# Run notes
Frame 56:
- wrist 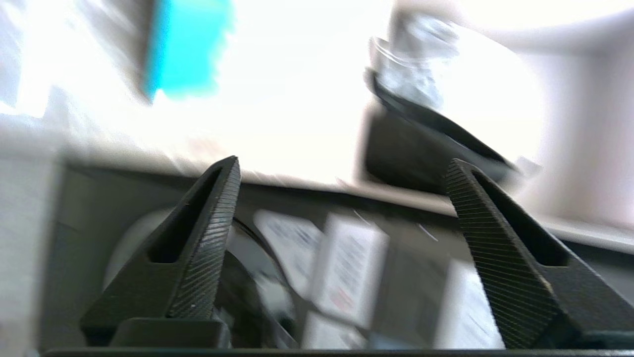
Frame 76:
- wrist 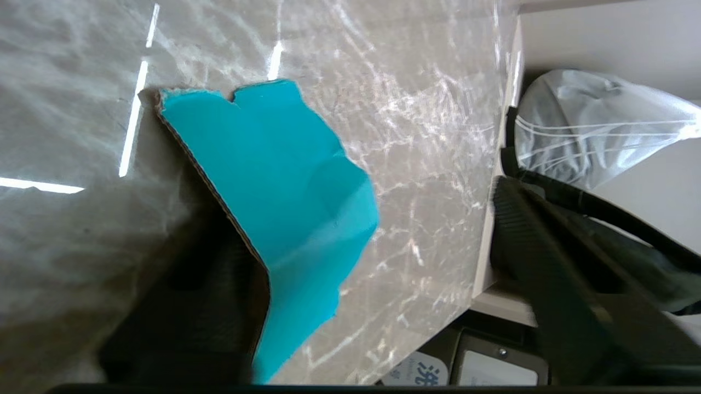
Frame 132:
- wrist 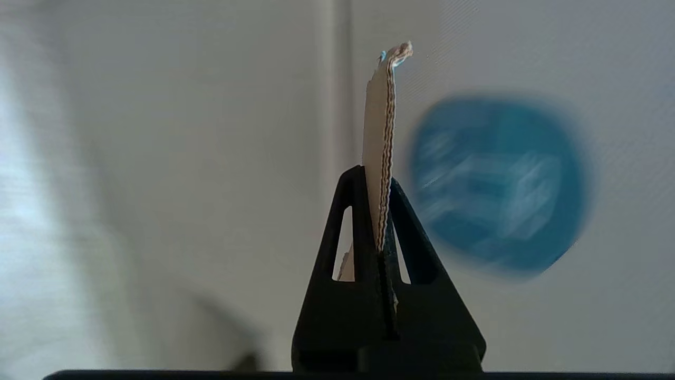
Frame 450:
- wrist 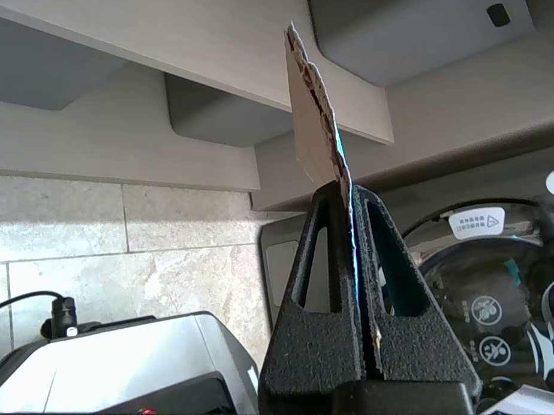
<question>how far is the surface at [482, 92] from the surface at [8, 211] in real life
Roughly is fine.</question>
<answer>871 millimetres</answer>
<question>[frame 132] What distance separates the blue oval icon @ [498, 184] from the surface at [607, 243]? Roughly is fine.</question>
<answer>54 millimetres</answer>
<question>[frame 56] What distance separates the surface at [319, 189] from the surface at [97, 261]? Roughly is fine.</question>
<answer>695 millimetres</answer>
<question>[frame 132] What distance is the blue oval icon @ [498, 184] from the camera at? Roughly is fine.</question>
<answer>178 millimetres</answer>
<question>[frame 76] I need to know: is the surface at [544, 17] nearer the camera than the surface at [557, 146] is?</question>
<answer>yes</answer>
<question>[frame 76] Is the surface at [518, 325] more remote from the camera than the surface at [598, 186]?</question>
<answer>no</answer>
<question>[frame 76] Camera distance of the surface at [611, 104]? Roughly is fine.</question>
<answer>572 millimetres</answer>
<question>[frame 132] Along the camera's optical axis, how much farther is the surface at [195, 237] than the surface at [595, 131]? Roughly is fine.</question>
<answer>293 millimetres</answer>
